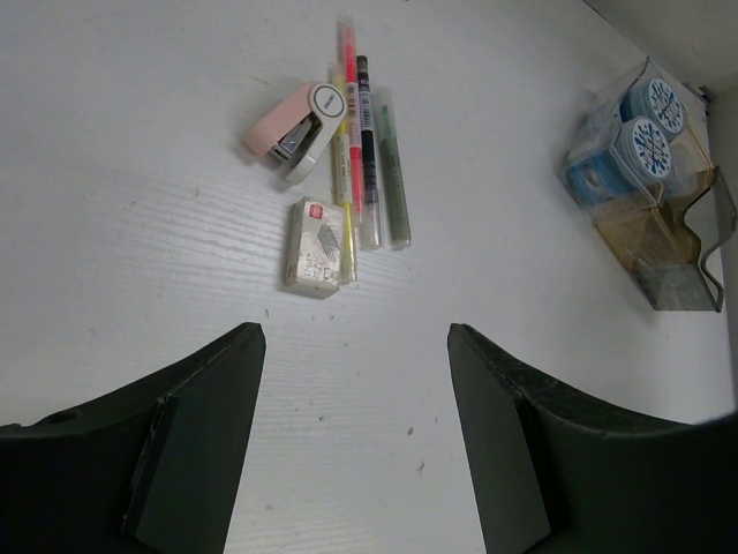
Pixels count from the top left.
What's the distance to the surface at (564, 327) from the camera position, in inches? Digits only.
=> 16.8
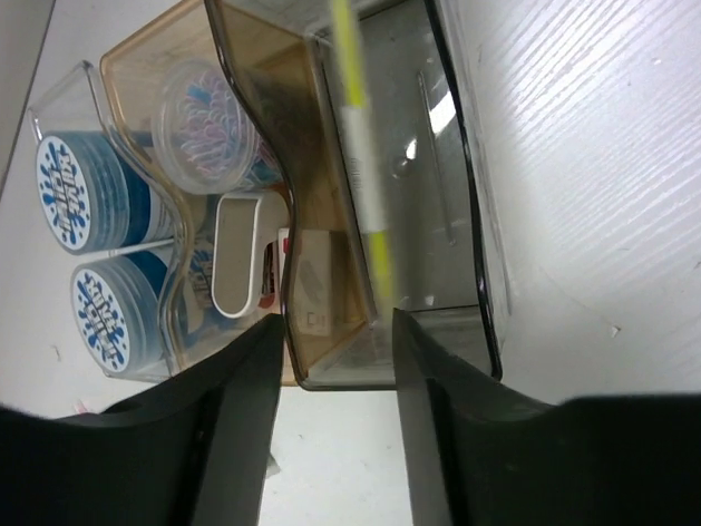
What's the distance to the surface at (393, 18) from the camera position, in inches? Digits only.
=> 7.6
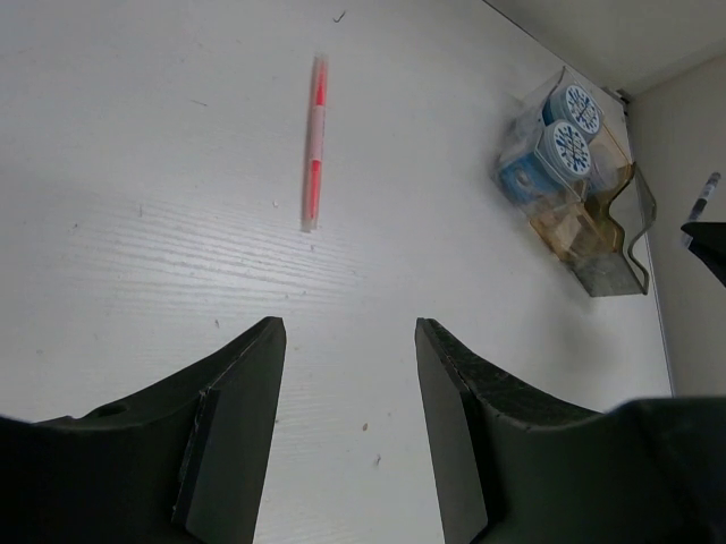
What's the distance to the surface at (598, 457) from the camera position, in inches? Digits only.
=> 1.5
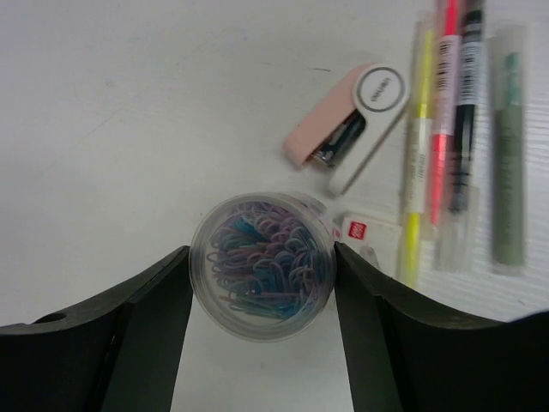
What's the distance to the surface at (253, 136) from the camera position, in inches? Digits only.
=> 8.0
